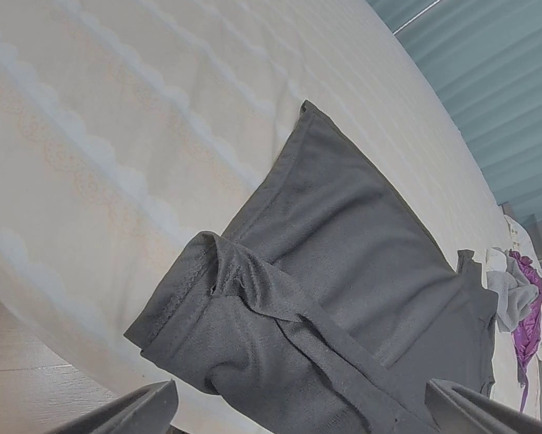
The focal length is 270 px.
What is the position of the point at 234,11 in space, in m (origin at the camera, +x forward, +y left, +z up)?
(0.319, 0.053, 0.271)

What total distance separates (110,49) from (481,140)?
1.85 m

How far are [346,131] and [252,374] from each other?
314 mm

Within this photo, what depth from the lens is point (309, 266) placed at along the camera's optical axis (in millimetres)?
216

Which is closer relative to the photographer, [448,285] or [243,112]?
[243,112]

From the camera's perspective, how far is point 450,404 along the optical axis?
0.199 ft

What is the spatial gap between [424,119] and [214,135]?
28.31 inches

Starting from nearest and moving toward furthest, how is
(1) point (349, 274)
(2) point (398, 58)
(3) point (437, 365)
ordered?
(1) point (349, 274), (3) point (437, 365), (2) point (398, 58)

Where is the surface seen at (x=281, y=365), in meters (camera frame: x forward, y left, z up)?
(0.163, -0.005, -0.097)

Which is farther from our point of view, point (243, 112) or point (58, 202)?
point (243, 112)

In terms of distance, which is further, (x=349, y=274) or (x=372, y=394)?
(x=349, y=274)

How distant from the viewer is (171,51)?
8.85 inches

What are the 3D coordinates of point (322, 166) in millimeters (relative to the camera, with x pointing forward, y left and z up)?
(280, -52, 53)

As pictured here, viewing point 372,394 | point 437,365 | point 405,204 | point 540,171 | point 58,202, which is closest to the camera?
point 58,202

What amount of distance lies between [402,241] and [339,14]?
2.088 ft

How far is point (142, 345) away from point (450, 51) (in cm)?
175.4

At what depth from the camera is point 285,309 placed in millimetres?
178

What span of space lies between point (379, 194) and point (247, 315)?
0.24 m

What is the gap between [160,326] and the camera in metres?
0.14

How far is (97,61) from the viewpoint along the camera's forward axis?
0.581 ft

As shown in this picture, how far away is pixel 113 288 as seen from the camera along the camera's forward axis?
139 millimetres

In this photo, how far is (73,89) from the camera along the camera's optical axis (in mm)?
160

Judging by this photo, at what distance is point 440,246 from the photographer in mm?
419
